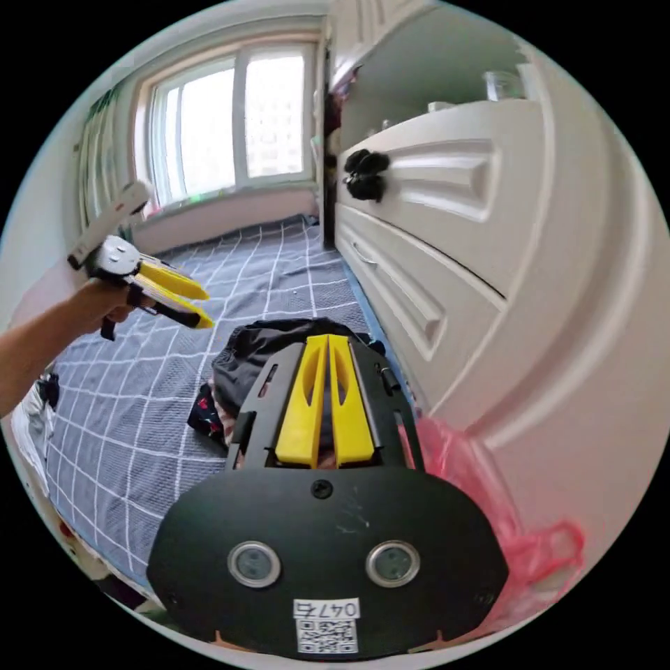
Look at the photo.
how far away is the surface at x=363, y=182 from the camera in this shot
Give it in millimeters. It's roughly 406 millimetres from the lens.
